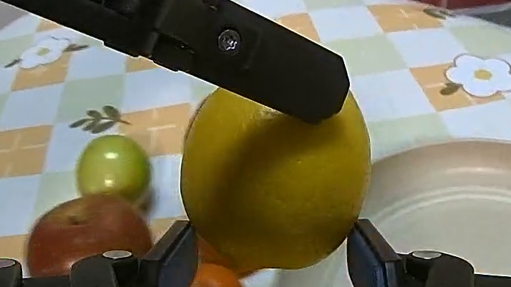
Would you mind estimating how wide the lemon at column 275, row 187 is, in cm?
I'd say 4.8 cm.
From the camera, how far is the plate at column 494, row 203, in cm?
About 27.4 cm.
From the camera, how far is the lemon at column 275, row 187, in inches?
The depth is 4.9 in.
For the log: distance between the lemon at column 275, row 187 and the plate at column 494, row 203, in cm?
Best guess: 19.5 cm.
